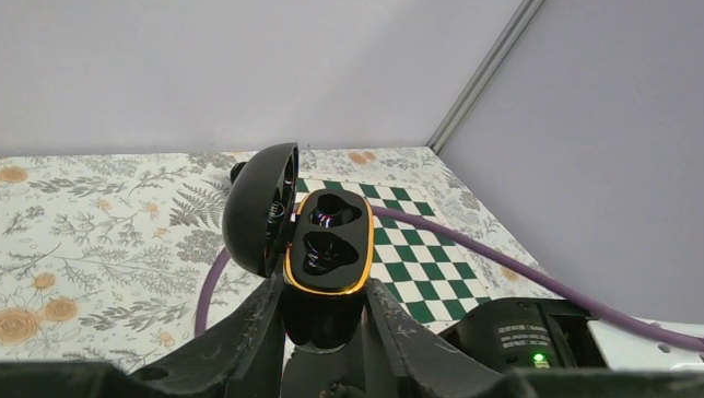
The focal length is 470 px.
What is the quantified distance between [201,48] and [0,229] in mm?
320

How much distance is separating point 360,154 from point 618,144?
1.522 feet

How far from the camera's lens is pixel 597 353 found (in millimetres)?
247

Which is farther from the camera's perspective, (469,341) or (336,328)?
(469,341)

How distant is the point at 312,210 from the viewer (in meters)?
0.131

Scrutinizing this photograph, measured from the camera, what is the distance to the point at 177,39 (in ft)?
1.928

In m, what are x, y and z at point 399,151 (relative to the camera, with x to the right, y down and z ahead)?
(0.101, -0.101, 1.033)

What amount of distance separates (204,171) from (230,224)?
62.0 cm

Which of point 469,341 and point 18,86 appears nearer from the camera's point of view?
point 469,341

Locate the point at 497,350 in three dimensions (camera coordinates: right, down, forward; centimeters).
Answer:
(7.7, 8.1, 24.8)

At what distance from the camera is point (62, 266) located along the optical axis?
0.481m

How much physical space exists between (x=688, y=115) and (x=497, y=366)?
74.2 centimetres

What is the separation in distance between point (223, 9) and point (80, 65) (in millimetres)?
184

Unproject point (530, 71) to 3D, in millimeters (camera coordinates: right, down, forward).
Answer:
(351, -250, 959)

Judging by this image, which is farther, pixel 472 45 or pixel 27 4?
pixel 472 45

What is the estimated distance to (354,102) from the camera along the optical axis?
86.7 cm

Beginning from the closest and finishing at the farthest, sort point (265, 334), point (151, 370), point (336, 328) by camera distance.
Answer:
point (151, 370) → point (265, 334) → point (336, 328)

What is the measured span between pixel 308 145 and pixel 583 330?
0.674 metres

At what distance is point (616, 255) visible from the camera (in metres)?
0.870

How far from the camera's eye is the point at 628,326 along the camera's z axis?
26.5 cm

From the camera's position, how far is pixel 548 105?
0.939 metres

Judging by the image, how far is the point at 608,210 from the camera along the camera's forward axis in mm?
875

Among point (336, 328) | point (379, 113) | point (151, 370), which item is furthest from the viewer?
point (379, 113)
